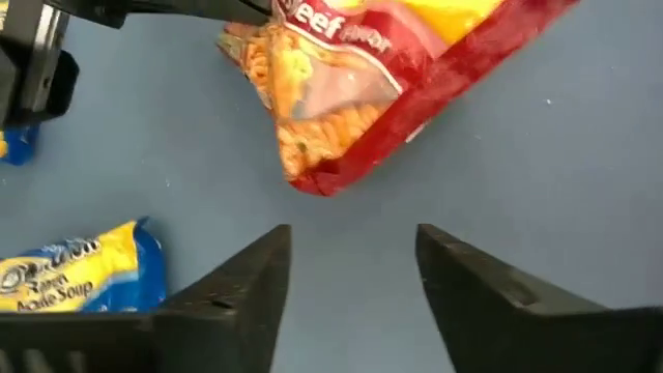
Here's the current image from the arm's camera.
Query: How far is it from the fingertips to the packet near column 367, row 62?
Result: About 68 millimeters
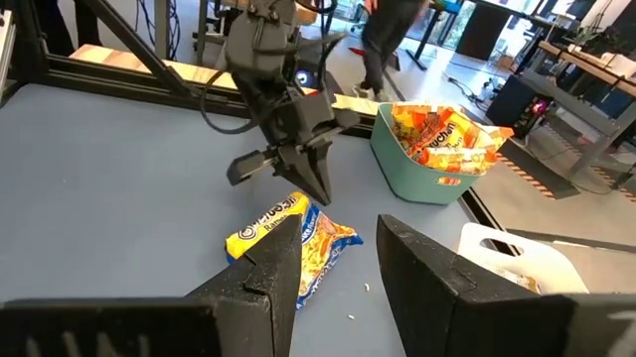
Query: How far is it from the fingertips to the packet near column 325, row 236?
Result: About 267 millimeters
